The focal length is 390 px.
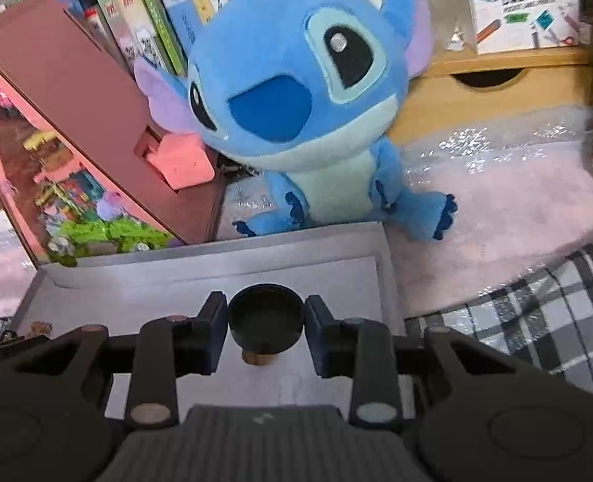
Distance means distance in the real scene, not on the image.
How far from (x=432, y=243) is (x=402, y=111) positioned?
122 millimetres

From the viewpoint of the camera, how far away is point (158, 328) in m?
0.09

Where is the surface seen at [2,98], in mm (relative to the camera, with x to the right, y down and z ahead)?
(-203, -95, 198)

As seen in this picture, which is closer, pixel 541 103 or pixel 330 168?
pixel 330 168

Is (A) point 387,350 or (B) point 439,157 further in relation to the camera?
(B) point 439,157

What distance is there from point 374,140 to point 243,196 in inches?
5.91

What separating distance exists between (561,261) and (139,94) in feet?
1.13

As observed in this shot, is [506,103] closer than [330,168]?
No

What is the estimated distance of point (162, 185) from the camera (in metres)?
0.28

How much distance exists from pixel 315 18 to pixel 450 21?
181 millimetres

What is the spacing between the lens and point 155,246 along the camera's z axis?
294 mm

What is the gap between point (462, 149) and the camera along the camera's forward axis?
0.31 metres

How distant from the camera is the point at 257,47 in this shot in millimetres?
185

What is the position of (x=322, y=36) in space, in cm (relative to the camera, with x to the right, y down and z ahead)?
(1.5, -10.6, 18.2)

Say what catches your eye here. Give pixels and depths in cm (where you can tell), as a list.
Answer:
- brown disc (258, 359)
- small black round cap (266, 313): 14.7 cm

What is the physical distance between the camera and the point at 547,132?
29.3 cm

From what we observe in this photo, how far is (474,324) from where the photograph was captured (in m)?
0.22

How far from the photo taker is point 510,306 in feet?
0.70
